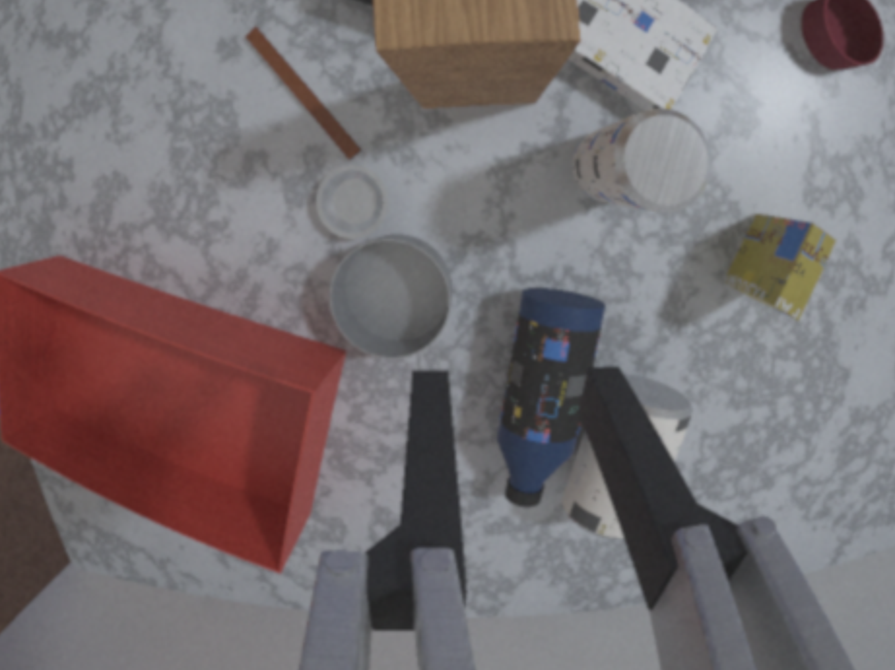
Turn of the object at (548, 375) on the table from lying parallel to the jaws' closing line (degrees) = 83
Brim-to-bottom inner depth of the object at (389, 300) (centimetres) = 3.8
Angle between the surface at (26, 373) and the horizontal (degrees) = 90
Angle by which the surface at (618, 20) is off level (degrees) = 0
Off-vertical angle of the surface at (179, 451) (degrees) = 89
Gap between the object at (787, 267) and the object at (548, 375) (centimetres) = 10.5
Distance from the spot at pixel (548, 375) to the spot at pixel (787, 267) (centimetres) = 17.8
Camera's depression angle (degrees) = 73
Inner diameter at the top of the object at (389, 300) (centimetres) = 8.2
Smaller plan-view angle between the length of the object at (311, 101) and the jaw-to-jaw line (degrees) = 50
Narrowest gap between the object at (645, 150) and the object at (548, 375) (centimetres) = 6.9
